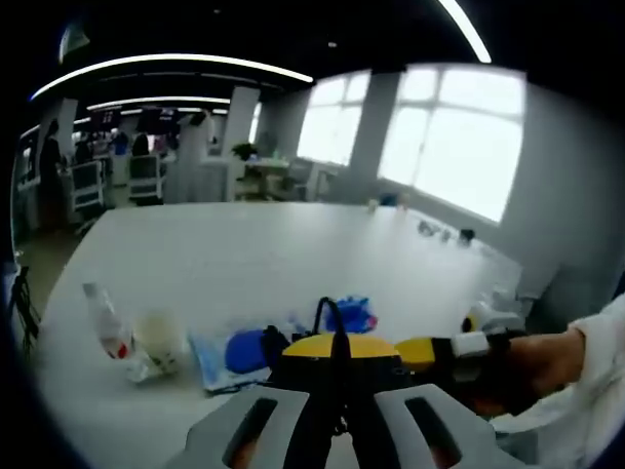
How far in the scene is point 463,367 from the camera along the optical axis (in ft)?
0.404

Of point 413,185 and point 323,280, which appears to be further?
point 413,185

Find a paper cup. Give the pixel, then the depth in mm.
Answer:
(160, 344), 206 mm

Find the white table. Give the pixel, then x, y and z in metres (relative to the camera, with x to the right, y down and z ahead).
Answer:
(240,256), at (-0.209, 0.061, 0.606)

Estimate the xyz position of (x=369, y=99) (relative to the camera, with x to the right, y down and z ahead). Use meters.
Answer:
(0.792, -2.002, 2.675)

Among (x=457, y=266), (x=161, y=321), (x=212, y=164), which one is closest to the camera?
(x=161, y=321)

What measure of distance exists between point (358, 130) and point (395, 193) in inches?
45.17

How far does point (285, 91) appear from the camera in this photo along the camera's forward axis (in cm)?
460.1

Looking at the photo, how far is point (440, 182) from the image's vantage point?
2.069 m

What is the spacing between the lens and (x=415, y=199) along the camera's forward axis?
233.9 cm

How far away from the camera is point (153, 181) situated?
196.7cm

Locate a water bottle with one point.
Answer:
(107, 333)

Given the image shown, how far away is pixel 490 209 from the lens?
5.346ft

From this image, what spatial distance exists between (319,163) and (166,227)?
2.622 metres

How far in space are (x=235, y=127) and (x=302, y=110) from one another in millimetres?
1724

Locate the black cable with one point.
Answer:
(328, 313)

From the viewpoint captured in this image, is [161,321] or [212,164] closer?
[161,321]

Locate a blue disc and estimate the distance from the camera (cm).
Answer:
(240,350), 30.4 cm

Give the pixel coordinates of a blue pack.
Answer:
(351,312)

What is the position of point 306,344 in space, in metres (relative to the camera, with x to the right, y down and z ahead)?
(-0.004, 0.052, 0.095)

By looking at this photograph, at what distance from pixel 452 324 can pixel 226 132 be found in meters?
5.510

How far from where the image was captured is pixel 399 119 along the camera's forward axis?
2378 mm

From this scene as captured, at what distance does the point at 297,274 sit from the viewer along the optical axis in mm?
571
